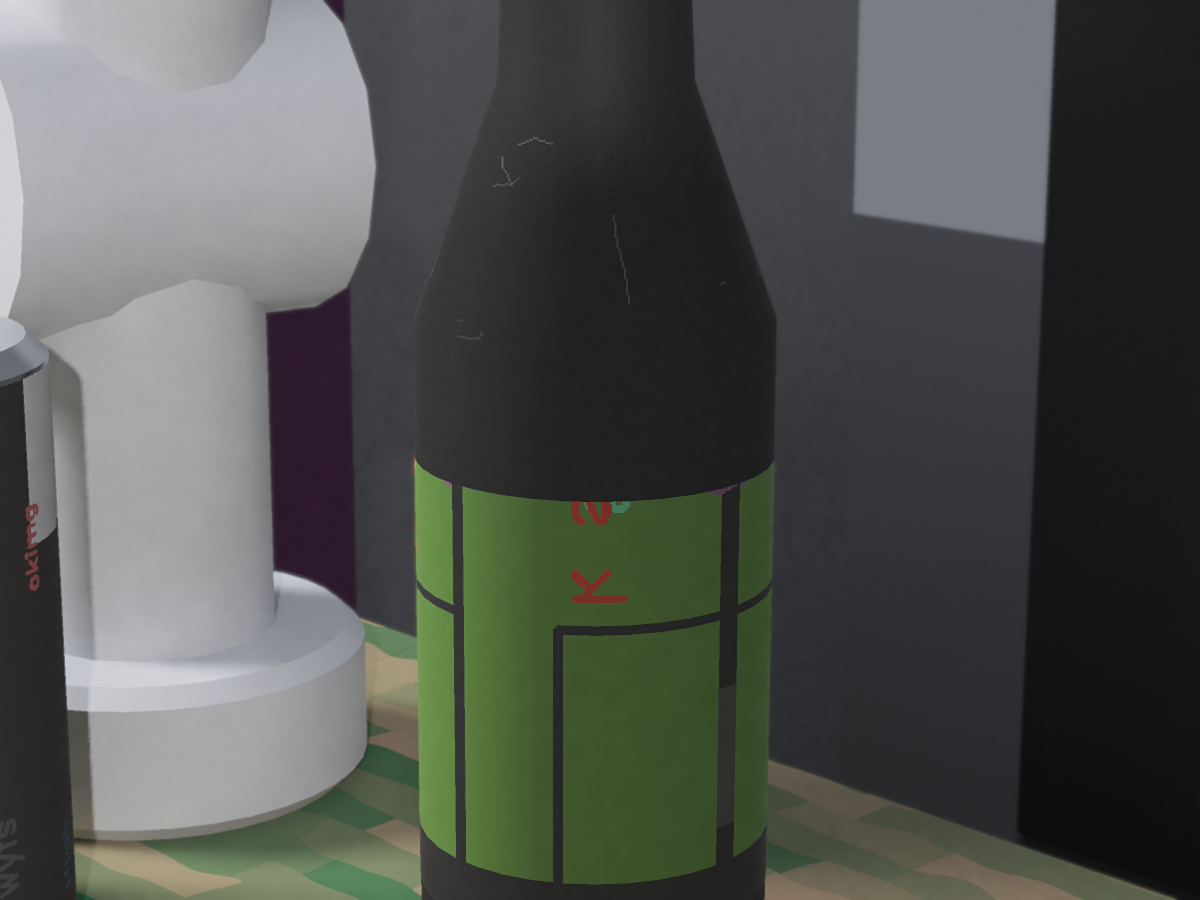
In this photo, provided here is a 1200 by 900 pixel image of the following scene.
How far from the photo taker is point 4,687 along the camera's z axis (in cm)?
49.5

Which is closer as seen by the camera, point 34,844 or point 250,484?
point 34,844

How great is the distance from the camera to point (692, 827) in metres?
0.438

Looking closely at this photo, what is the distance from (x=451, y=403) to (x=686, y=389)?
3.8 centimetres

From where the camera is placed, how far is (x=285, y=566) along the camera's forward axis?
1.652 m

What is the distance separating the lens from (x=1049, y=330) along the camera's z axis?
8.186ft

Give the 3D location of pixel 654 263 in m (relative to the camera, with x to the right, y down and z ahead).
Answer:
(0.008, -0.029, 0.416)

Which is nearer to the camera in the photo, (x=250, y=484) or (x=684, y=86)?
(x=684, y=86)

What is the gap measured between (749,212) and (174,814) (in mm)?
1437

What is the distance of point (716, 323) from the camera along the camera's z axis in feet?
1.380

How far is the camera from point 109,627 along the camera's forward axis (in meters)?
0.584

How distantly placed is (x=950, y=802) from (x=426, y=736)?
2.317 m

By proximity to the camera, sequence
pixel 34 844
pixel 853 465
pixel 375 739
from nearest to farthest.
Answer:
pixel 34 844 → pixel 375 739 → pixel 853 465

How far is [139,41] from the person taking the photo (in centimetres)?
54.7

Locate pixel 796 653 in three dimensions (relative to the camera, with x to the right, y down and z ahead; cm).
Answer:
(15.5, 16.0, 211.3)

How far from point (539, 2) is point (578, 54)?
0.034ft

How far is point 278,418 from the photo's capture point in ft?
5.337

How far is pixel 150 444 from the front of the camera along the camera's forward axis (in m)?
0.573

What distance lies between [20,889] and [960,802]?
7.461ft

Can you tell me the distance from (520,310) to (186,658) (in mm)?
200

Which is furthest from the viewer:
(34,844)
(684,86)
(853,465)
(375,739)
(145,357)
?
(853,465)

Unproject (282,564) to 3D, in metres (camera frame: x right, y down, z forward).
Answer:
(-0.195, 0.070, 1.650)
